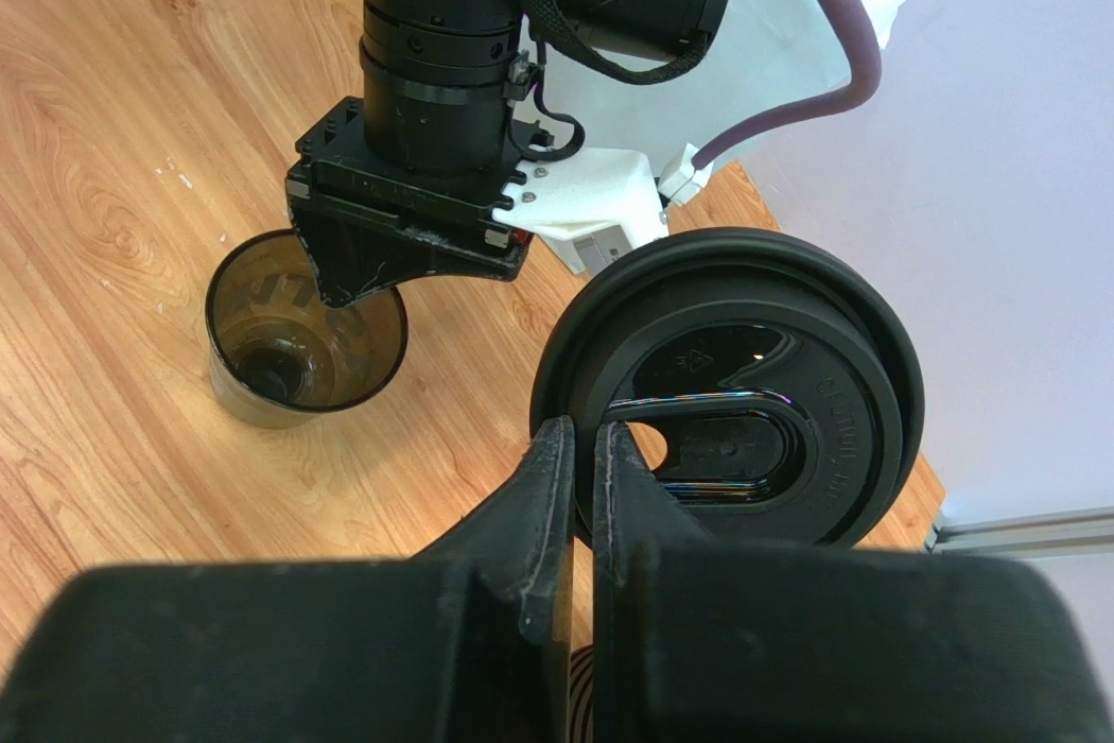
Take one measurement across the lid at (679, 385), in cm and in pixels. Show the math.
Physical size ≈ 8.5 cm
Opposite edges: (534, 384), (922, 387)
Size in pixels = √((922 − 534)² + (387 − 384)²) = 388 px
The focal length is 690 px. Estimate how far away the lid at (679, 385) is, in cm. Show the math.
Distance from the camera = focal length × physical size / size in pixels = 690 × 8.5 / 388 = 15.1 cm
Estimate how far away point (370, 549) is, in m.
0.384
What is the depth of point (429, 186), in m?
0.258
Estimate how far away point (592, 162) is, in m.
0.286
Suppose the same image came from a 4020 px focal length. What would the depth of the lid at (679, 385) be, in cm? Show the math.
Distance from the camera = focal length × physical size / size in pixels = 4020 × 8.5 / 388 = 88.1 cm
